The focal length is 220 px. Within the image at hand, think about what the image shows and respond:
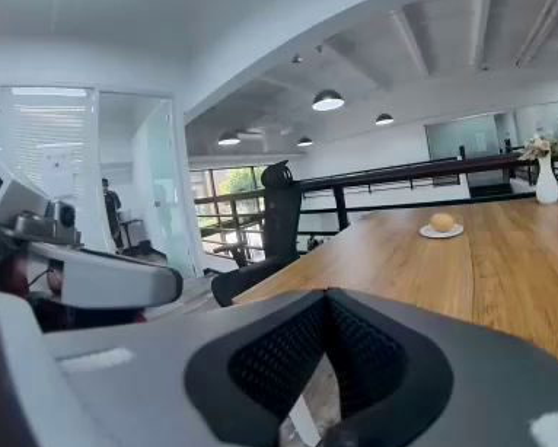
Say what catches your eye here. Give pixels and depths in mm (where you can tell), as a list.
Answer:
- white vase (545,179)
- bun (443,223): 621 mm

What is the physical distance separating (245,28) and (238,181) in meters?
4.88

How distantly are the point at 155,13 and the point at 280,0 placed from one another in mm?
1790

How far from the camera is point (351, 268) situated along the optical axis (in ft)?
2.02

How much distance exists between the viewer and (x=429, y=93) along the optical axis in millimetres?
4410

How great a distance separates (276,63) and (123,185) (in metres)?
4.79

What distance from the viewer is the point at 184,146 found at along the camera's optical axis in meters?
2.76

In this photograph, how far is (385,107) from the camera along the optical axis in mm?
5362

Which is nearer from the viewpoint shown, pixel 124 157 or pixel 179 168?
pixel 179 168

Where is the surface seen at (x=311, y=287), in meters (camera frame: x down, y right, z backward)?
(0.169, 0.080, -0.575)

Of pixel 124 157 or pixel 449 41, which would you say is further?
pixel 124 157

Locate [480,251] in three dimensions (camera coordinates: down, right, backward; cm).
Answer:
(10.1, 53.6, -45.3)

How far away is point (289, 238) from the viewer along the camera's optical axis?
53.83 inches

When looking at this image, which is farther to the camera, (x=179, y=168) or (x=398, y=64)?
(x=398, y=64)

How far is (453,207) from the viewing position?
0.88 meters

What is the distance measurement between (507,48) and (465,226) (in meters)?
5.73

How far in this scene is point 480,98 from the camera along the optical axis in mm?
3518

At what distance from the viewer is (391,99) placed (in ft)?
16.98
